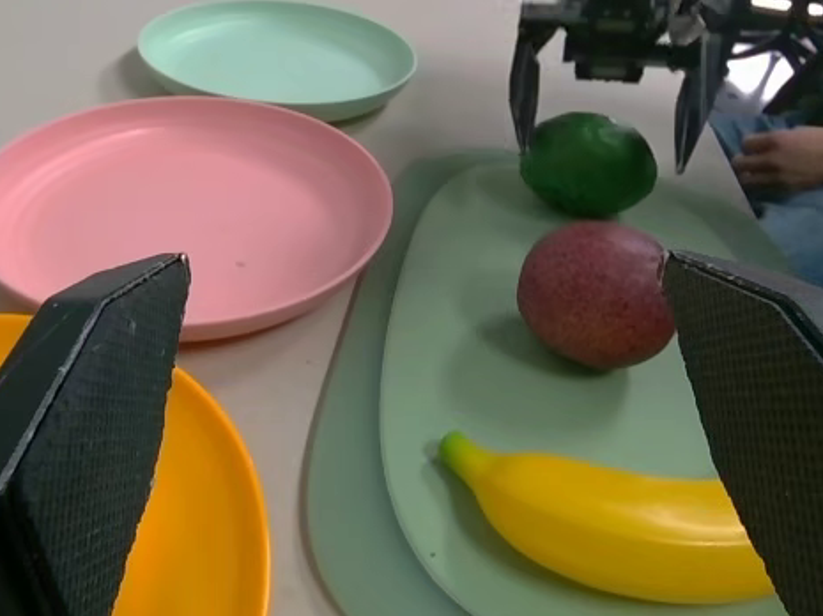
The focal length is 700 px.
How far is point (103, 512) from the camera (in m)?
0.07
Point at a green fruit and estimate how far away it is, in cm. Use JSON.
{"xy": [588, 163], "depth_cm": 35.7}
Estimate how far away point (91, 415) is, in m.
0.07
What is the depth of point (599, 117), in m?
0.37
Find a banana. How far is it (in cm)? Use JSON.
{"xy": [632, 535], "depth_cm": 19.1}
